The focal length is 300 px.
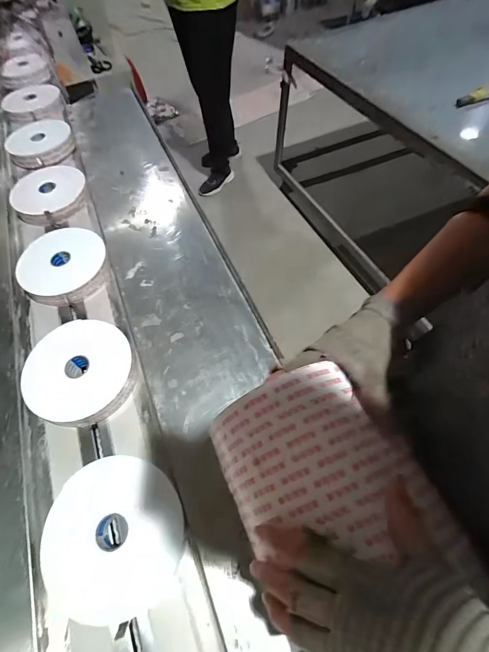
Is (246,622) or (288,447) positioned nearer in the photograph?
(288,447)

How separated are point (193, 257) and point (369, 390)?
0.431 metres

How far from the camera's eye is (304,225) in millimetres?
1858

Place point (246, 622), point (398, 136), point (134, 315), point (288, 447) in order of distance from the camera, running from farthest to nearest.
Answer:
point (398, 136) > point (134, 315) > point (246, 622) > point (288, 447)

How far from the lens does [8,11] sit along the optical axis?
1.122m

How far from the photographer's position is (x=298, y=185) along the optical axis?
1.958 m

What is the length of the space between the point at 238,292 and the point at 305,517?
39.8 cm

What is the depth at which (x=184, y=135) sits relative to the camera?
2.223m

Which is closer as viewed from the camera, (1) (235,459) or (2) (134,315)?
(1) (235,459)

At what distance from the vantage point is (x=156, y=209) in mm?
679

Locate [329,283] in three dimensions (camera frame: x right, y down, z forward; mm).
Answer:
(433, -210, 1630)

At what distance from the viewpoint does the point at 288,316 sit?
63.71 inches

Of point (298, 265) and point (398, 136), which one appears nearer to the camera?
point (398, 136)

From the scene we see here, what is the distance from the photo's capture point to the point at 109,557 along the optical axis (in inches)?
13.01

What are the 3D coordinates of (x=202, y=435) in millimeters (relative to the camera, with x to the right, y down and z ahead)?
(-62, 158, 413)

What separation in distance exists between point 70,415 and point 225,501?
0.262 meters

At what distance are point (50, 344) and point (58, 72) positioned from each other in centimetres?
106.0

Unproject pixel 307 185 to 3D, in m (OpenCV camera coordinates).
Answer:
(0.381, -0.865, 2.006)

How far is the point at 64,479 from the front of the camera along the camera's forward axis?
46.3 centimetres

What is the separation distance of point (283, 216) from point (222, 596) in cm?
182.4

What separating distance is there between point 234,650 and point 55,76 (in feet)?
4.974

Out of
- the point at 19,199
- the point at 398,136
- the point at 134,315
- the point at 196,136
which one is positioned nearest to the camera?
the point at 134,315

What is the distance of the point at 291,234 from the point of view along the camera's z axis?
5.803 ft
